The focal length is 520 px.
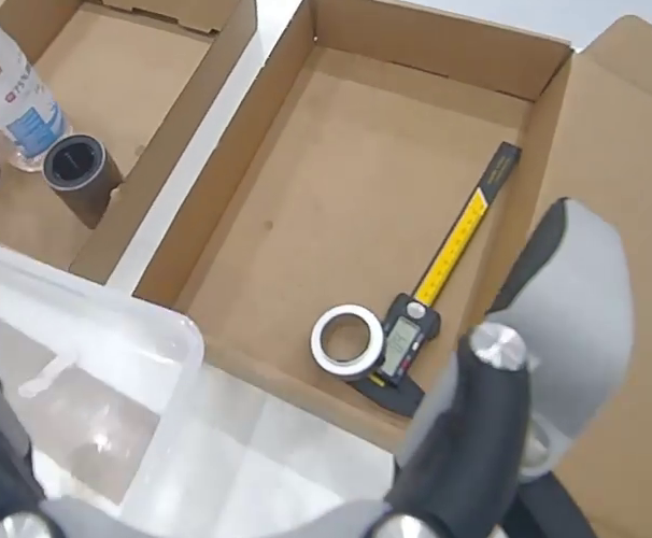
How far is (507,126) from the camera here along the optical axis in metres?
0.46

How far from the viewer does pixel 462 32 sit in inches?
16.73

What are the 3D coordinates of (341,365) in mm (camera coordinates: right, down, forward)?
(10, 64, 363)

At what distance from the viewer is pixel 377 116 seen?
0.46 metres

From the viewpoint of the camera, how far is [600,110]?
39.4cm

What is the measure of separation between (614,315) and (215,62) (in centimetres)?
40.0

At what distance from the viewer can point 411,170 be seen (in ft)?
1.43

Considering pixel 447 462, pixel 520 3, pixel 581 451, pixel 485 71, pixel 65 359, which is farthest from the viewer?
pixel 520 3

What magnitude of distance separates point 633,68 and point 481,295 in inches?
8.23

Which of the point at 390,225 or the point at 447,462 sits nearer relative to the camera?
the point at 447,462

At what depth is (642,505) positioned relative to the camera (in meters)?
0.33

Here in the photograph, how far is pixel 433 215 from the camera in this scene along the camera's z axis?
0.42m

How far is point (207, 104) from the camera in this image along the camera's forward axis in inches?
17.35

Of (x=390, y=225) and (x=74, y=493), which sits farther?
(x=390, y=225)

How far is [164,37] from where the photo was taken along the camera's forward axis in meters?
0.48

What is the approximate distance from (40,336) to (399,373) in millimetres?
264

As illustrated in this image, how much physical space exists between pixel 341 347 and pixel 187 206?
0.15 metres

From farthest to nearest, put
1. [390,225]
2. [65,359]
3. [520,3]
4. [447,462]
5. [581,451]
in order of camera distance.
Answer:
[520,3] → [390,225] → [65,359] → [581,451] → [447,462]

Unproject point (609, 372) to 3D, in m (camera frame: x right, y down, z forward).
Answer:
(0.045, 0.016, 0.092)

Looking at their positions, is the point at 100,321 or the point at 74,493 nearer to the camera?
the point at 74,493

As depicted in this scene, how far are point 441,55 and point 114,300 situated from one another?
34.3cm

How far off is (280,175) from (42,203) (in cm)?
20.9

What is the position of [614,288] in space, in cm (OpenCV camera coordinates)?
(4.8, 0.3, 9.7)
